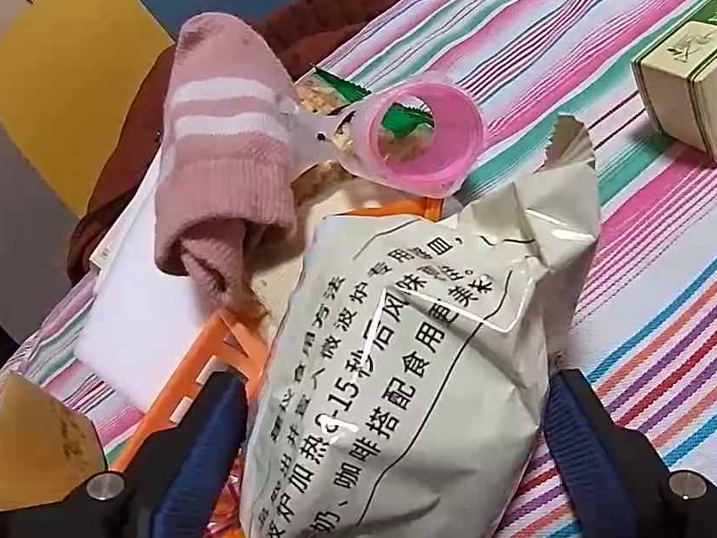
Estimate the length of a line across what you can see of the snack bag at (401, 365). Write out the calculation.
Physical span ≈ 5.1 cm
Edges: (279, 328), (542, 409)
Apparent span = √((542 - 279)² + (409 - 328)²) = 275 px
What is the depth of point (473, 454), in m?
0.08
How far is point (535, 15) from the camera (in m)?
0.26
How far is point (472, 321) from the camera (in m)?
0.08
